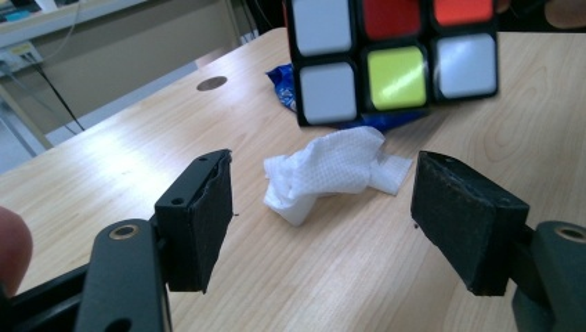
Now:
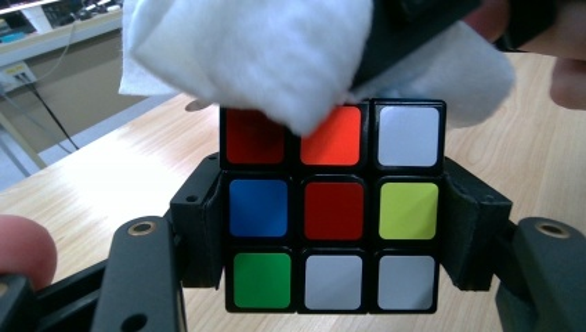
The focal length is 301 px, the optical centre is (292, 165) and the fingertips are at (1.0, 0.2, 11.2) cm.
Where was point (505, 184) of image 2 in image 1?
[538, 166]
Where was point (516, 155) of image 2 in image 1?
[549, 137]
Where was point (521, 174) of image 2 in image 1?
[556, 157]
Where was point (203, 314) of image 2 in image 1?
[232, 282]
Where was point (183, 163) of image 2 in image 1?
[197, 142]
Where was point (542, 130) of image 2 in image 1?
[576, 112]
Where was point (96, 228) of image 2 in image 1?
[110, 206]
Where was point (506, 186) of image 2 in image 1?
[540, 168]
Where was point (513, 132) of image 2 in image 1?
[544, 114]
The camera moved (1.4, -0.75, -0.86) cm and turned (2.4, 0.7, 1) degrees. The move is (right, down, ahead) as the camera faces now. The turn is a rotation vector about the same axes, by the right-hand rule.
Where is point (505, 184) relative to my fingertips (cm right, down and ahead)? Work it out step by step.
Match in image 1: (538, 166)
Lens distortion: small
With the camera's turn undone = (538, 166) rotated by (-2.4, -0.7, -1) degrees = (532, 174)
Disparity in x = 532 - 505 = 27 px
Pixels from centre = 532 - 292 = 240 px
Depth = (focal length × move right - pixels from centre × move ahead) / disparity = (301 × 1.4 - 240 × (-0.86)) / 27 = (421.4 - (-206.4)) / 27 = 627.8 / 27 = 23.3 cm
Right of the camera ≈ 16.7 cm
Down from the camera ≈ 1.5 cm
From the fingertips = (right, down, depth) - fingertips = (16.7, 1.5, 23.3) - (1.0, 0.2, 11.2) = (15.7, 1.3, 12.1) cm
Between the fingers? no
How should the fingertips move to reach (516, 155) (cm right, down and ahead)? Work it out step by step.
Match in image 1: (549, 137)
Lens distortion: small
With the camera's turn undone = (549, 137) rotated by (-2.4, -0.7, -1) degrees = (541, 146)
Disparity in x = 541 - 516 = 25 px
Pixels from centre = 541 - 292 = 249 px
Depth = (focal length × move right - pixels from centre × move ahead) / disparity = (301 × 1.4 - 249 × (-0.86)) / 25 = (421.4 - (-214.14)) / 25 = 635.54 / 25 = 25.4 cm
Right of the camera ≈ 19.1 cm
Down from the camera ≈ -0.9 cm
From the fingertips = (right, down, depth) - fingertips = (19.1, -0.9, 25.4) - (1.0, 0.2, 11.2) = (18.1, -1.1, 14.2) cm
Between the fingers? no
